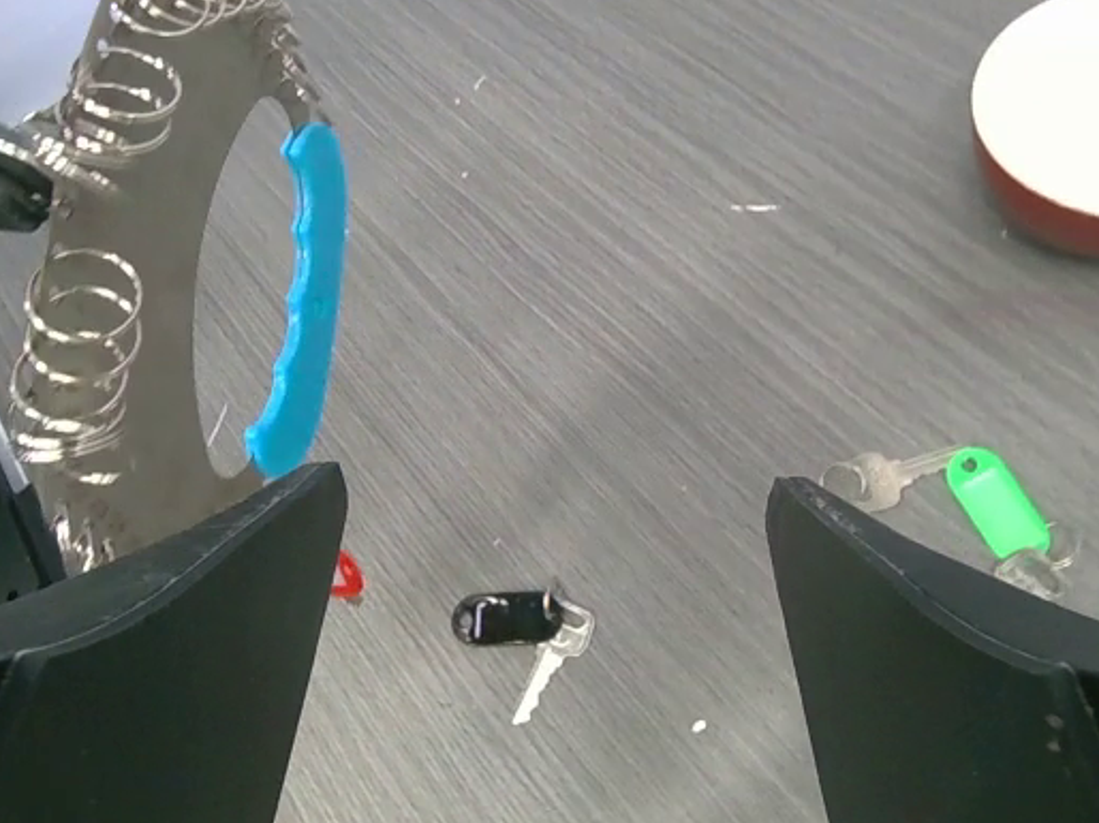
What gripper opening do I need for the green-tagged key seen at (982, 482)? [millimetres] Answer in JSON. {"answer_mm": 22}
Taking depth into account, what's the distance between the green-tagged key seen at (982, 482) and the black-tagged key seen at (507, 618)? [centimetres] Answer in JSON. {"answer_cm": 19.8}
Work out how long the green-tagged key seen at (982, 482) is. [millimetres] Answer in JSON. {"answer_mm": 43}
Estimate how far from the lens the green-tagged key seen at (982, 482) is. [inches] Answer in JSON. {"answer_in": 12.8}
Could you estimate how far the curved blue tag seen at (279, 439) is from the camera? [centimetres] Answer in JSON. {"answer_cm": 22.7}
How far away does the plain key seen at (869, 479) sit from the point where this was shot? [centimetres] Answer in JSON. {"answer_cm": 34.1}
